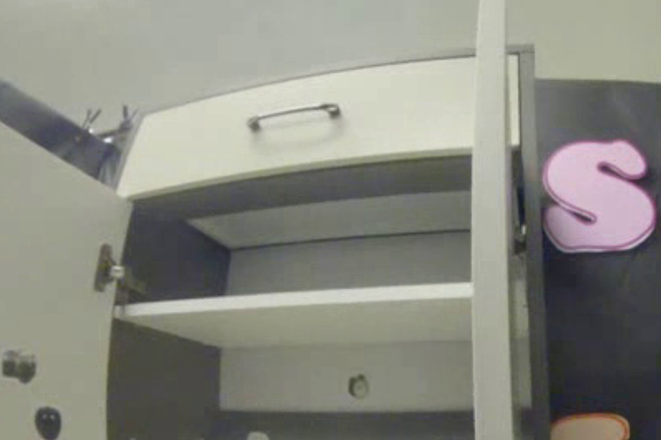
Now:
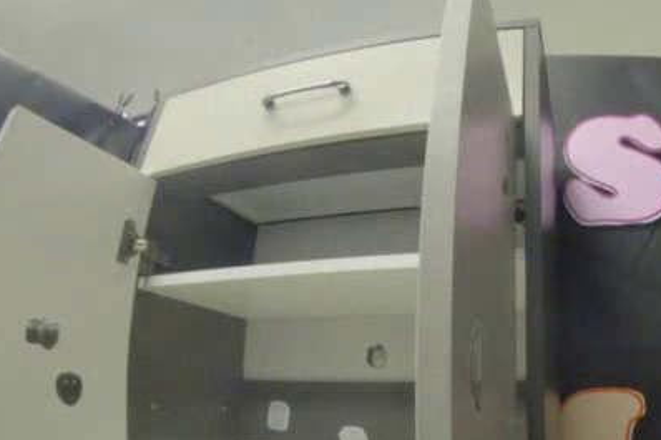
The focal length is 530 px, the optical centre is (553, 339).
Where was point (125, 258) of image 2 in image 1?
[101, 285]
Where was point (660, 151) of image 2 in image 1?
[638, 177]
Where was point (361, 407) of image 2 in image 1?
[343, 437]
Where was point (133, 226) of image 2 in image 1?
[110, 251]
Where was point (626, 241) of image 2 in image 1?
[607, 268]
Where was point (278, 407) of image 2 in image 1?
[257, 438]
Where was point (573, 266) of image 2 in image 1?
[556, 294]
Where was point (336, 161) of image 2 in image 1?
[322, 187]
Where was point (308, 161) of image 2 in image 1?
[293, 186]
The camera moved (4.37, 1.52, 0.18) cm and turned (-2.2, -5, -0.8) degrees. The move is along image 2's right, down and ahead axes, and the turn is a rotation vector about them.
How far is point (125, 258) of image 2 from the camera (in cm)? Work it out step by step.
In image 1: (101, 285)
Lens distortion: too large to triangulate
Estimated depth ≈ 48.2 cm
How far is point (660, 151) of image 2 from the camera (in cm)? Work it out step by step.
In image 1: (638, 177)
Lens distortion: too large to triangulate
Estimated depth ≈ 83.4 cm
